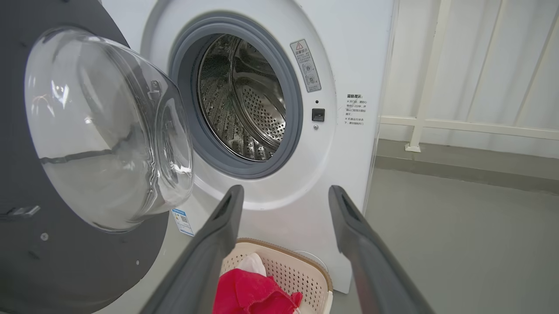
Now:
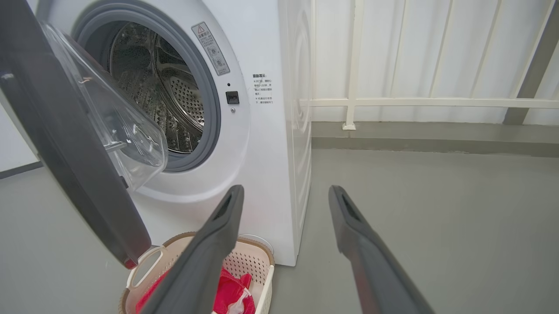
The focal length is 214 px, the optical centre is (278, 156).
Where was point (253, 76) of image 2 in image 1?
[348, 96]
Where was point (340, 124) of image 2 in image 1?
[403, 144]
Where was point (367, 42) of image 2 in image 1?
[444, 60]
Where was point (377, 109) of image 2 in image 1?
[447, 132]
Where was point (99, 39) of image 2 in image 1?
[196, 49]
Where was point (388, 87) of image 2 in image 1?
[462, 110]
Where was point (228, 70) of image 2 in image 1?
[319, 88]
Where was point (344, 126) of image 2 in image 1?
[407, 147]
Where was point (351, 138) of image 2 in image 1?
[415, 161]
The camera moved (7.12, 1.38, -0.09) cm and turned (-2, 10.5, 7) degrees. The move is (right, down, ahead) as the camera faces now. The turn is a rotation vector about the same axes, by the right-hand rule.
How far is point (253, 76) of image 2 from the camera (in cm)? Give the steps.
Match in image 1: (348, 96)
Lens distortion: small
Corrected for the turn = (348, 96) rotated by (2, -10.5, -7) degrees = (299, 85)
Disparity in x = 299 - 253 = 46 px
Pixels from centre = 299 - 278 = 21 px
Depth = (focal length · move right - pixels from centre · move ahead) / disparity = (214 · 7.12 - 21 · (-0.09)) / 46 = (1523.68 - (-1.89)) / 46 = 1525.57 / 46 = 33.2 cm
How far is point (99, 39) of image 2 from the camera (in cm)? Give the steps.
Match in image 1: (196, 49)
Lens distortion: too large to triangulate
Depth ≈ 39.6 cm
